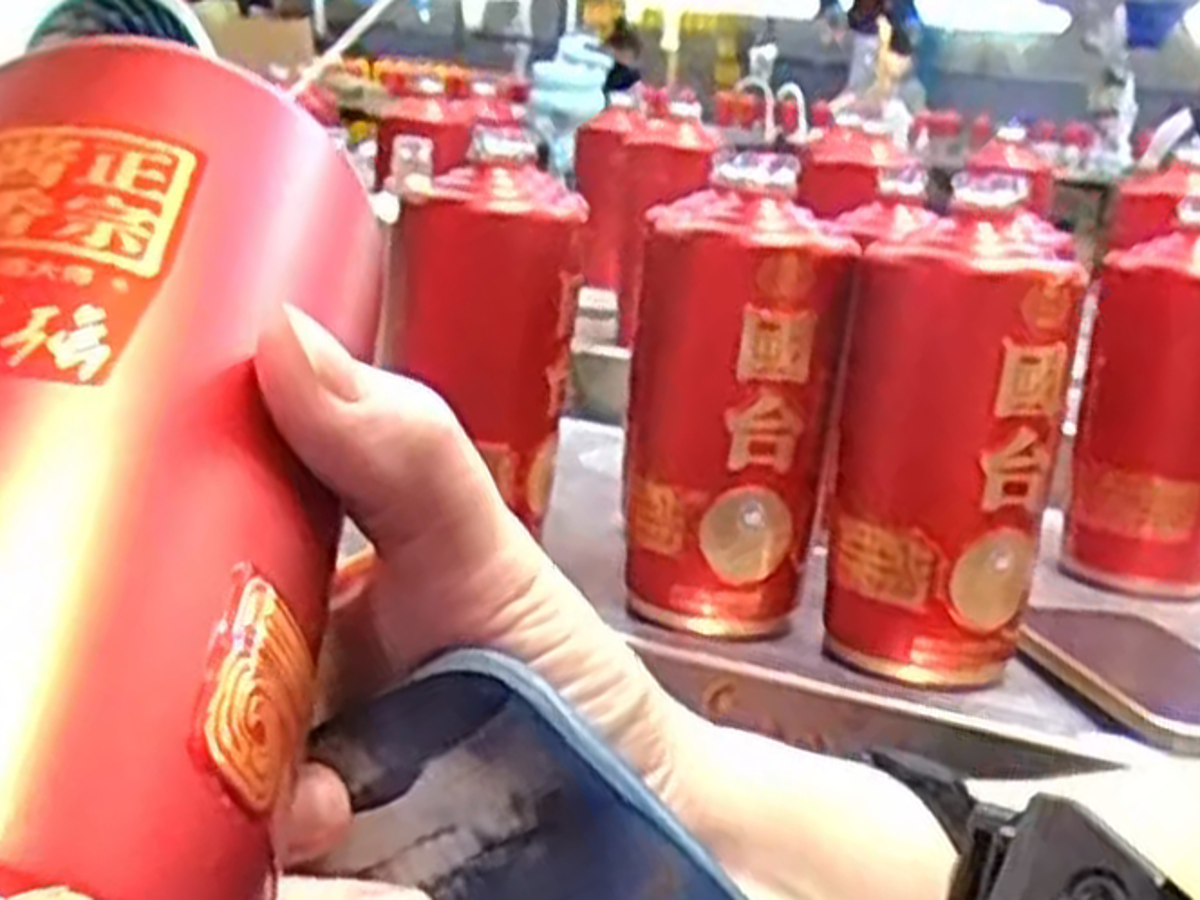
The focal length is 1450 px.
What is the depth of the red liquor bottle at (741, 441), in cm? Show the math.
Edge pixels: (760, 192), (689, 633)
Actual size ≈ 19.0 cm
Size in pixels = √((760 − 689)² + (633 − 192)²) = 447 px
Distance = focal length × actual size / size in pixels = 1450 × 19.0 / 447 = 61.6 cm
